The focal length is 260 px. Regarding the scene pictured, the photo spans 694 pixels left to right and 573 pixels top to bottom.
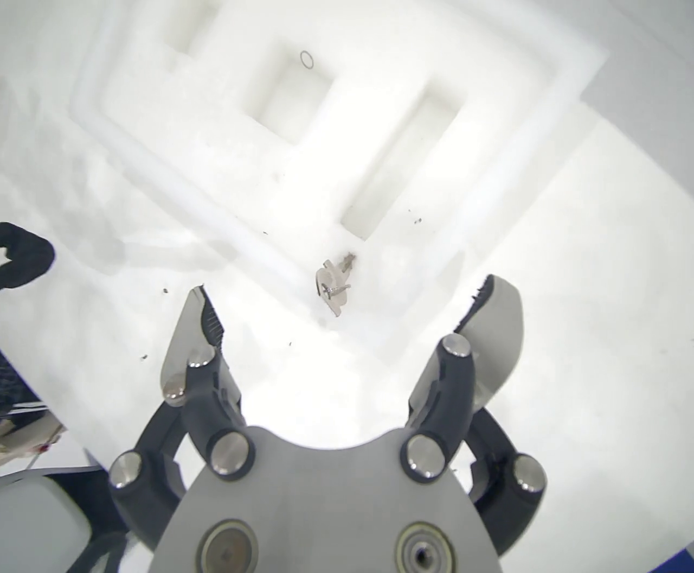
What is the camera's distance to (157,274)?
24.1cm

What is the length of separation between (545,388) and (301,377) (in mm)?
192

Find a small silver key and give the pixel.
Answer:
(331,285)

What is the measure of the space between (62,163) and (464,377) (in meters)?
0.39

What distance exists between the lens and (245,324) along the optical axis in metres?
0.23

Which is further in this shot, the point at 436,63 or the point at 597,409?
the point at 597,409

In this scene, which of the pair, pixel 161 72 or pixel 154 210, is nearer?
pixel 161 72

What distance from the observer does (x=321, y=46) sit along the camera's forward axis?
0.15 metres

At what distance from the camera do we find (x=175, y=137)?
174 mm

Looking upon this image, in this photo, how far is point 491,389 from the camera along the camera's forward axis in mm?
78

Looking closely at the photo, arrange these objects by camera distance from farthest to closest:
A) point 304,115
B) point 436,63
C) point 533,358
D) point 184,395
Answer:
point 533,358 → point 304,115 → point 436,63 → point 184,395

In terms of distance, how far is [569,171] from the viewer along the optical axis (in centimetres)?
15.5

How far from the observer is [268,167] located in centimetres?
16.6

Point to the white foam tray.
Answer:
[379,108]

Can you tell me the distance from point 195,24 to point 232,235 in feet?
0.48

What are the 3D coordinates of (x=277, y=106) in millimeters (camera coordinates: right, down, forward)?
(-38, -108, 161)

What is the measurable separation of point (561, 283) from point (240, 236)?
8.69 inches

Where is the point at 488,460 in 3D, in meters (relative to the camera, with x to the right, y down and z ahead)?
(0.047, 0.058, 0.076)

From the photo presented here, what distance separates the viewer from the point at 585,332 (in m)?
0.17
